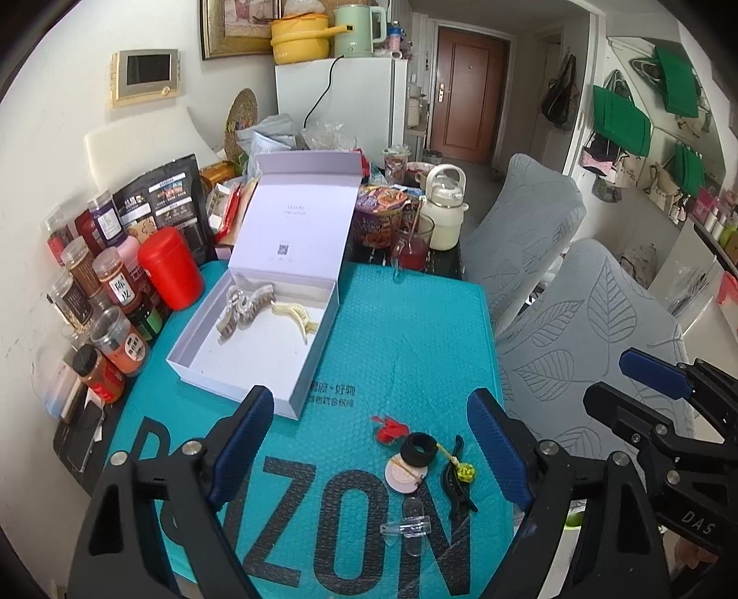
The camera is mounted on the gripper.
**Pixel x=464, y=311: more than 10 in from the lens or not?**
Yes.

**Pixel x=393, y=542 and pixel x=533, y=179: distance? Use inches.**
roughly 37.1 in

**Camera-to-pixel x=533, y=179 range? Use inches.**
About 27.2 in from the camera.

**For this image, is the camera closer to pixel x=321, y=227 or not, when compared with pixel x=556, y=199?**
Yes.

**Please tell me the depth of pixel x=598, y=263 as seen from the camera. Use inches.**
14.1 in or so.

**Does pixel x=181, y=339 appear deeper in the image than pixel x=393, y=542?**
Yes.

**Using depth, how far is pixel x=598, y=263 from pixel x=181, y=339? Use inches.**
~27.9 in

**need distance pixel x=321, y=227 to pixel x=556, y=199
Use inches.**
I'd say 24.3 in.

